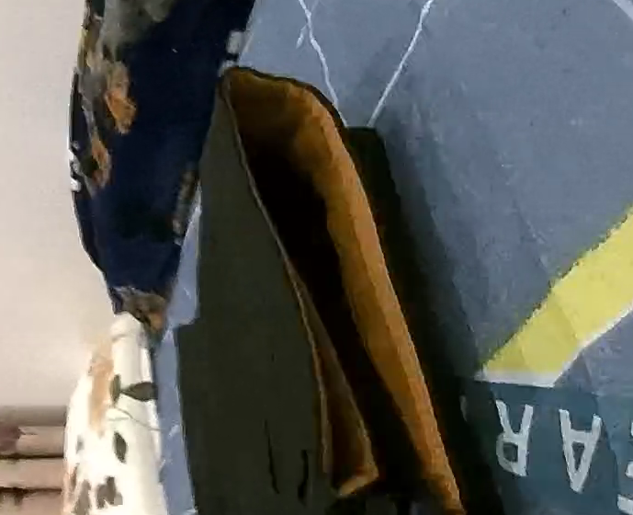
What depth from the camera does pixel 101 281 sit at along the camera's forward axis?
3.159 feet

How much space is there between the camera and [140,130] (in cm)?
53.6

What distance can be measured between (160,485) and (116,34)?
0.622 metres

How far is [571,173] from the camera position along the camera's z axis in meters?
0.120

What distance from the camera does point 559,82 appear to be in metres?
0.126

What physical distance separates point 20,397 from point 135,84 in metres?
0.977

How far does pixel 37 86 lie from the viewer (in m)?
0.665

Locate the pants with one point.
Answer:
(264, 342)

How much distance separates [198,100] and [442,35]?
37.2 centimetres

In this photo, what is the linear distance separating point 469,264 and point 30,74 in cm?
69.4

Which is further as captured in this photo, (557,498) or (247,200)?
(247,200)

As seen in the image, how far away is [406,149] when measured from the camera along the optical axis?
193 millimetres

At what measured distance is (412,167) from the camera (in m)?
0.188

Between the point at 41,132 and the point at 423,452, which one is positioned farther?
the point at 41,132

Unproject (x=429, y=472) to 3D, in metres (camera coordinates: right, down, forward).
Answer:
(0.028, 0.053, 0.132)

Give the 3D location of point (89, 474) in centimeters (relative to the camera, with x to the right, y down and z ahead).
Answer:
(-41.2, 35.8, 88.9)

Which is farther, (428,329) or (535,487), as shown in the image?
(428,329)

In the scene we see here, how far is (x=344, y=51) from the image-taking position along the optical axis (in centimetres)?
25.7
